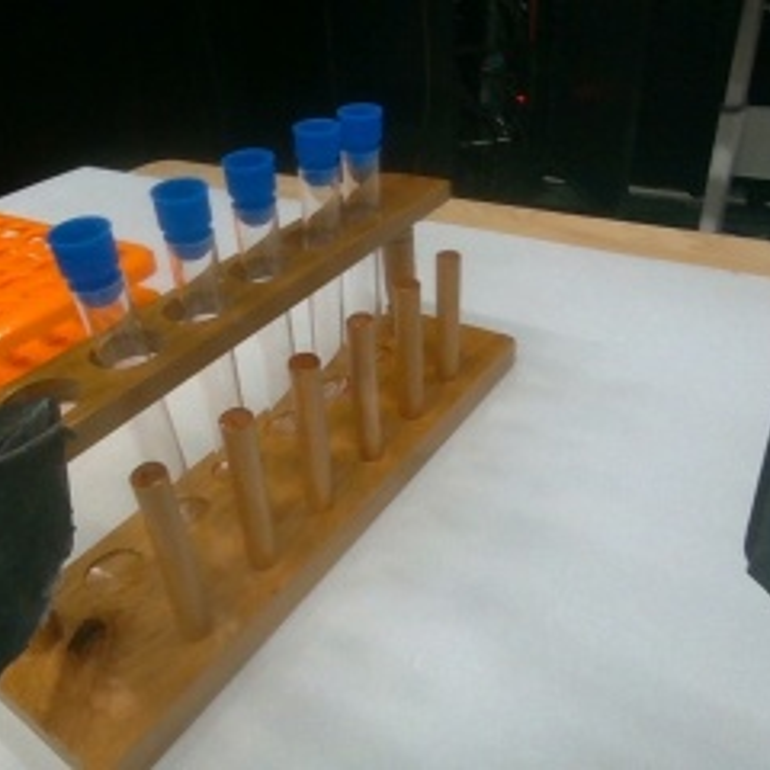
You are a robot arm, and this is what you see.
1. Which side of the image centre has room free of the blue cap near <78, 239>, right or left?
Options: right | left
right
2. Someone facing the camera is told to glance toward the wooden tube rack near <117, 675>. With 12 o'clock straight ahead, should they glance nearer 3 o'clock or 9 o'clock?
Options: 3 o'clock | 9 o'clock
3 o'clock
